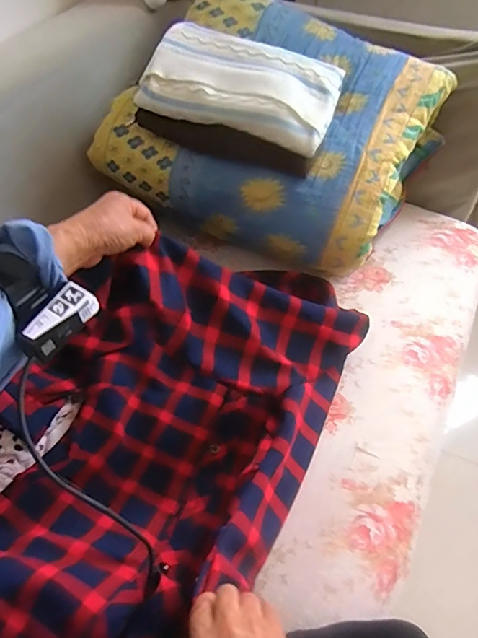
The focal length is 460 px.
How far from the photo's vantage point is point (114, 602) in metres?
0.477

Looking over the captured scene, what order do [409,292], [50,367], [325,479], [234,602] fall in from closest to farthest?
1. [234,602]
2. [325,479]
3. [50,367]
4. [409,292]

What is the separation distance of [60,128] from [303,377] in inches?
24.31

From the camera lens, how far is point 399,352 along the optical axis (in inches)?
29.75

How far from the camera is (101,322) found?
2.420 ft

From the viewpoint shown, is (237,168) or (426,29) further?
(426,29)

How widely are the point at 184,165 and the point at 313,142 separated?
224 mm

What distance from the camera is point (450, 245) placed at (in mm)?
932

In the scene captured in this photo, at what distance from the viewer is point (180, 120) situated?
77.9 cm

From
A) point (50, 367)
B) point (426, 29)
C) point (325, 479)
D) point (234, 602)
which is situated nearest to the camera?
point (234, 602)

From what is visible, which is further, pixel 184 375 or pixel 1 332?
pixel 184 375

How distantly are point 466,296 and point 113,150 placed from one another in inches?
27.49

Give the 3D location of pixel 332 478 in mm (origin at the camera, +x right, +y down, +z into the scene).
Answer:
(132, 223, 628)

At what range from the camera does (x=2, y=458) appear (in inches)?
25.12

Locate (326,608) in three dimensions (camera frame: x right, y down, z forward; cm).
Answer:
(10.8, 35.7, 54.2)

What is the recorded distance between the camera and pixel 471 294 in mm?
863

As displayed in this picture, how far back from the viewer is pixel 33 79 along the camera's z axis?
33.00 inches

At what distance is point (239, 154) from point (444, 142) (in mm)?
488

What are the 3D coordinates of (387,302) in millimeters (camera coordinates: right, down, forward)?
(271, -30, 830)

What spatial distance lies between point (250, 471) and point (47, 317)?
30.4 centimetres

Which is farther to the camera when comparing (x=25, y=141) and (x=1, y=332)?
(x=25, y=141)

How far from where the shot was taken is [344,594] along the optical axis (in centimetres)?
55.2

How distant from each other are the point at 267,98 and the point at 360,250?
271mm
